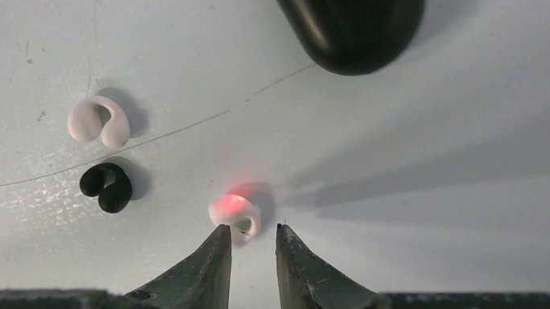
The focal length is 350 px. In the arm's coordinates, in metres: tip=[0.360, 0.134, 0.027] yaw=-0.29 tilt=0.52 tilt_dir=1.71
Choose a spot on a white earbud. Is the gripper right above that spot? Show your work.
White earbud: at (236, 211)
Where the gripper would land: (259, 218)
Error right in the image: about -0.010 m
Error up in the image: about 0.003 m
Image right, in the arm's axes = (cos(yaw), sin(yaw)) = (cos(-0.29), sin(-0.29)) = (0.958, -0.286)
Image up, in the arm's axes = (-sin(yaw), cos(yaw)) = (0.286, 0.958)
Move = error right * image right + error up * image up = -0.010 * (0.958, -0.286) + 0.003 * (0.286, 0.958) = (-0.009, 0.006) m
New position = tip + move = (0.360, 0.134) + (-0.009, 0.006) = (0.351, 0.140) m
Distance to move = sqrt((-0.009)^2 + 0.006^2) = 0.011 m
Lined up (within 0.02 m)? 0.011 < 0.02, so yes
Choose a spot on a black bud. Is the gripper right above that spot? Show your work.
Black bud: at (106, 186)
Where the gripper would land: (259, 218)
Error right in the image: about -0.077 m
Error up in the image: about 0.009 m
Image right, in the arm's axes = (cos(yaw), sin(yaw)) = (cos(-0.29), sin(-0.29)) = (0.958, -0.286)
Image up, in the arm's axes = (-sin(yaw), cos(yaw)) = (0.286, 0.958)
Move = error right * image right + error up * image up = -0.077 * (0.958, -0.286) + 0.009 * (0.286, 0.958) = (-0.071, 0.031) m
New position = tip + move = (0.360, 0.134) + (-0.071, 0.031) = (0.289, 0.165) m
Distance to move = sqrt((-0.071)^2 + 0.031^2) = 0.077 m
Lined up (within 0.02 m)? 0.077 >= 0.02, so no
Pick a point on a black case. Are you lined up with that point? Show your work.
Black case: at (353, 31)
Where the gripper would land: (259, 218)
Error right in the image: about 0.033 m
Error up in the image: about 0.078 m
Image right, in the arm's axes = (cos(yaw), sin(yaw)) = (cos(-0.29), sin(-0.29)) = (0.958, -0.286)
Image up, in the arm's axes = (-sin(yaw), cos(yaw)) = (0.286, 0.958)
Move = error right * image right + error up * image up = 0.033 * (0.958, -0.286) + 0.078 * (0.286, 0.958) = (0.054, 0.065) m
New position = tip + move = (0.360, 0.134) + (0.054, 0.065) = (0.414, 0.199) m
Distance to move = sqrt(0.054^2 + 0.065^2) = 0.085 m
Lined up (within 0.02 m)? 0.085 >= 0.02, so no
